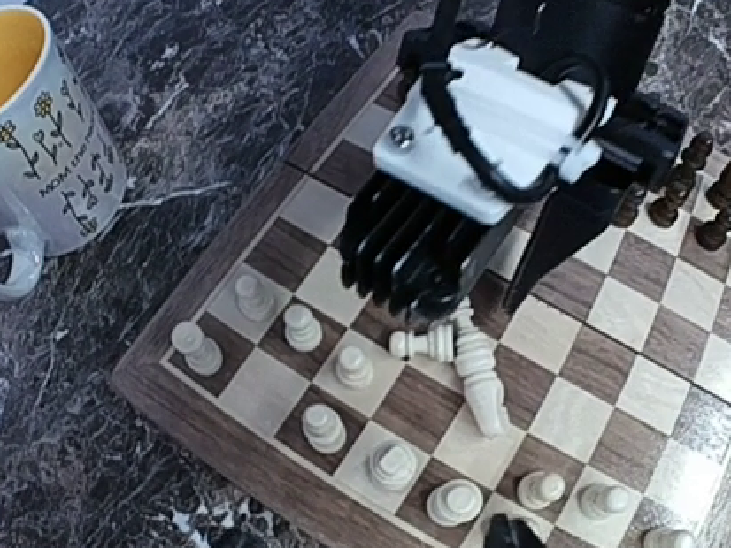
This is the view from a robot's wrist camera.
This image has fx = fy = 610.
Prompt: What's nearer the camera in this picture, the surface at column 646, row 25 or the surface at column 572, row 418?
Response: the surface at column 646, row 25

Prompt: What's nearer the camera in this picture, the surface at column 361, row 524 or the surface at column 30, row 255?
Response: the surface at column 361, row 524

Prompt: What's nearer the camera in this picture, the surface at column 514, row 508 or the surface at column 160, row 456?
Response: the surface at column 514, row 508

